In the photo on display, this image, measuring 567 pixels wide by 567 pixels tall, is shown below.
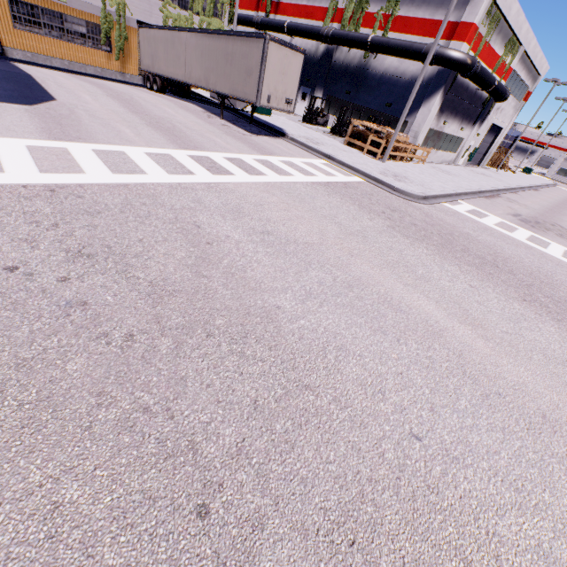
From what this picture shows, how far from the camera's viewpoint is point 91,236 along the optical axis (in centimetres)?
480

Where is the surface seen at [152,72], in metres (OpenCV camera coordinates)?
(-9.79, -15.83, 21.23)

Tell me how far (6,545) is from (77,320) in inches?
83.3

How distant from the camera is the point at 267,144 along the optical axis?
1452 centimetres

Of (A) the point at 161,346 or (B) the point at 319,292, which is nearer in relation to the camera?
(A) the point at 161,346

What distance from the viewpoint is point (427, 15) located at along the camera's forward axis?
20062 mm

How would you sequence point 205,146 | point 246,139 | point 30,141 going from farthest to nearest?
1. point 246,139
2. point 205,146
3. point 30,141

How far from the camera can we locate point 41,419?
2531 millimetres

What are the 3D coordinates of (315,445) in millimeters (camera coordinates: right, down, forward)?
(339, 1695, 2973)

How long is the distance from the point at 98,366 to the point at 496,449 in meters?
4.78

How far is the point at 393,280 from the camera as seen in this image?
6328 millimetres

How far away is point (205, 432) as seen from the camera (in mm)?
2795

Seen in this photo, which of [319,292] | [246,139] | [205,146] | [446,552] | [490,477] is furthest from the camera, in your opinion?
[246,139]

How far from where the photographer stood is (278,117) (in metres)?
23.0

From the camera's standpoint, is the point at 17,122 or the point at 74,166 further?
the point at 17,122

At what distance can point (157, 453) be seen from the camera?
101 inches

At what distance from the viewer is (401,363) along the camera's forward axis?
428cm

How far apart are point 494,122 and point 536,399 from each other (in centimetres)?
3852

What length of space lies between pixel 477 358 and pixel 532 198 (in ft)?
95.0

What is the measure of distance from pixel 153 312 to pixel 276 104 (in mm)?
14881

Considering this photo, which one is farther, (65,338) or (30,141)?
(30,141)

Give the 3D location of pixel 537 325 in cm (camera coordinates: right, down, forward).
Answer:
(570, 94, 636)

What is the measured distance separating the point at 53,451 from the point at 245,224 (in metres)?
5.22
